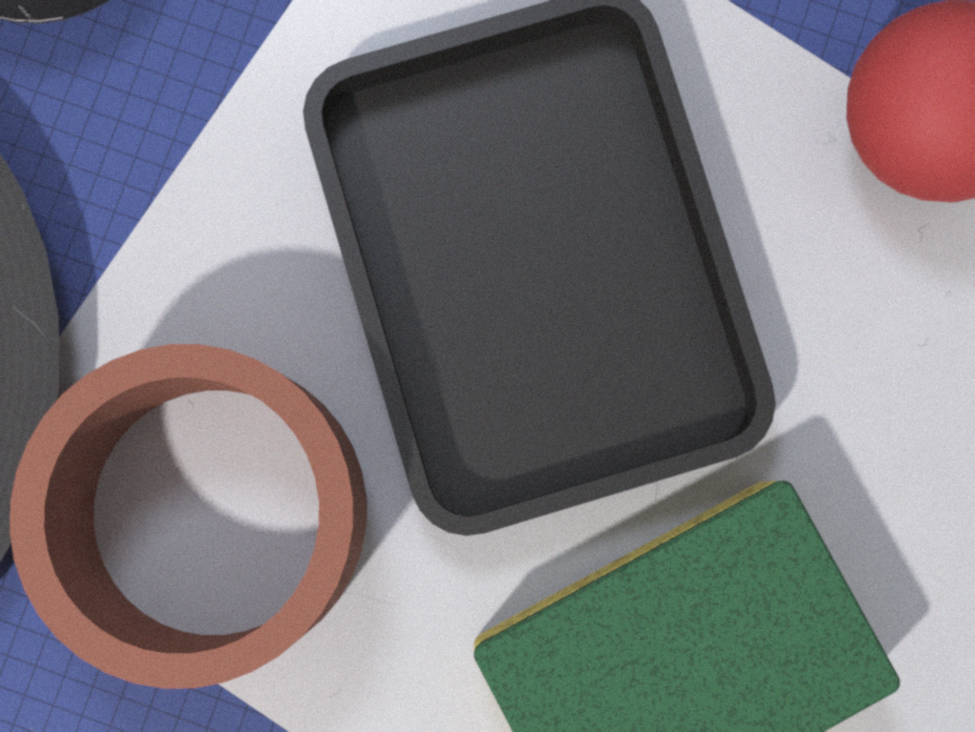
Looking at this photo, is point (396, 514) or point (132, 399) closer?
point (132, 399)

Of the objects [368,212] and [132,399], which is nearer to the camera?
[132,399]

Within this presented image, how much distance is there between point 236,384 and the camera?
369 millimetres

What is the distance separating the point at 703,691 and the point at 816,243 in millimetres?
146

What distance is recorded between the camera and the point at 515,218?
1.378 feet

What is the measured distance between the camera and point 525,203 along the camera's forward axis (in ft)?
1.380

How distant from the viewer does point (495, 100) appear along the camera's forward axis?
0.424m

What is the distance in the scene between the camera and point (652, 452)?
1.356 feet

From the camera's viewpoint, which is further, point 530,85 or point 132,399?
point 530,85

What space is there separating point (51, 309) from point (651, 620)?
7.97 inches

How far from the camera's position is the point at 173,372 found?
0.369 meters

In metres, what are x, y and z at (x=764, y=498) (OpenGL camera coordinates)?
(0.081, -0.038, -0.385)

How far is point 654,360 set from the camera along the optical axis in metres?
0.416

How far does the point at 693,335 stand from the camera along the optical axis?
16.41 inches

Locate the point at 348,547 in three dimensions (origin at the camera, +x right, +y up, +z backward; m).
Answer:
(-0.039, -0.050, -0.365)

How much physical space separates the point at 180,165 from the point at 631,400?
16.2cm

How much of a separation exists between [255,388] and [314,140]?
8.4 centimetres

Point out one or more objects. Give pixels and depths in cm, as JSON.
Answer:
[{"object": "tray", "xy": [537, 262], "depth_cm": 41.9}]
